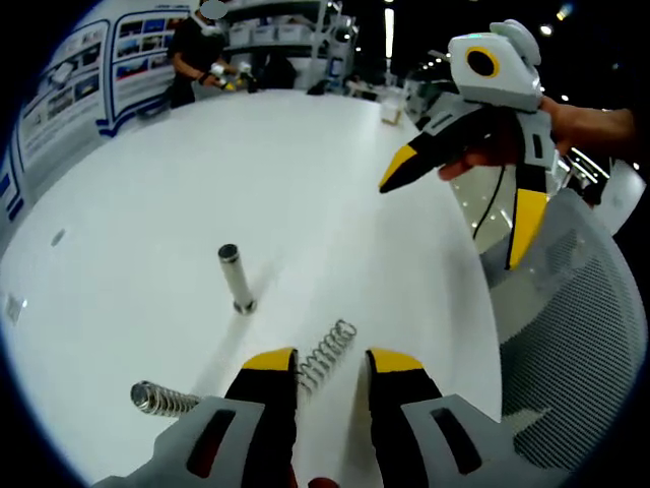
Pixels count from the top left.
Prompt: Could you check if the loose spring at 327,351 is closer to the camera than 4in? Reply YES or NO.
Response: NO

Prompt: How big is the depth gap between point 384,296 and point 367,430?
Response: 2.8in

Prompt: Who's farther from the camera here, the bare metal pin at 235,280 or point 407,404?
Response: the bare metal pin at 235,280

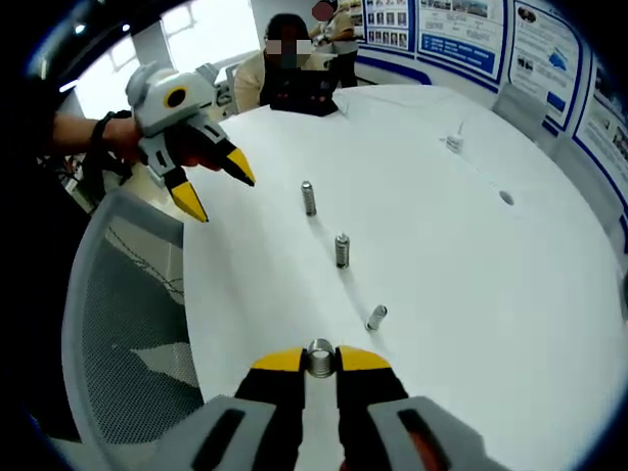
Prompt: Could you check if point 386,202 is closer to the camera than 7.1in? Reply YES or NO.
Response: NO

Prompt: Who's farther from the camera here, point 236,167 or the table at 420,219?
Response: the table at 420,219

